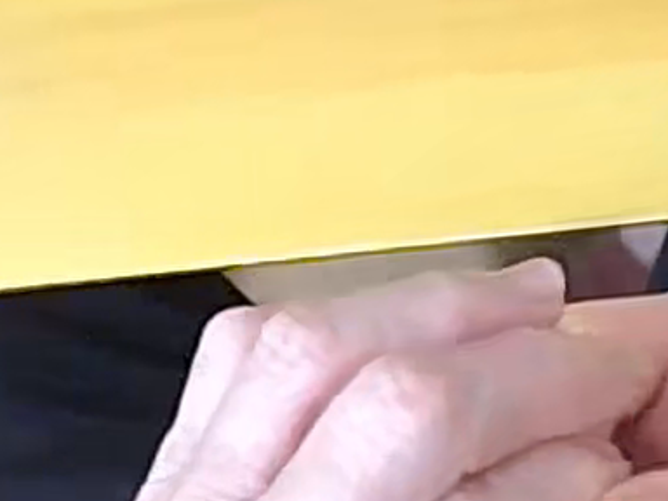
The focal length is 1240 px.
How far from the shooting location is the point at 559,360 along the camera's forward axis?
191 mm

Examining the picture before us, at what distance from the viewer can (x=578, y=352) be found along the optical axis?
195mm

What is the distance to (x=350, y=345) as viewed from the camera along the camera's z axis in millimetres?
187

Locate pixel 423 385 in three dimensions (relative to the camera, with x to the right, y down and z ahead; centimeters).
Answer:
(1.2, 1.9, 17.2)

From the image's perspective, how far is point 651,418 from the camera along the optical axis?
0.777 ft

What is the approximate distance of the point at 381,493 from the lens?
6.70 inches

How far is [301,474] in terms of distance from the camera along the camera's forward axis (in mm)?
175

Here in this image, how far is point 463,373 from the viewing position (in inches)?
6.87

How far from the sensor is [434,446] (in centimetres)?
17.2

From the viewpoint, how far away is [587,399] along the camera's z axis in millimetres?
193
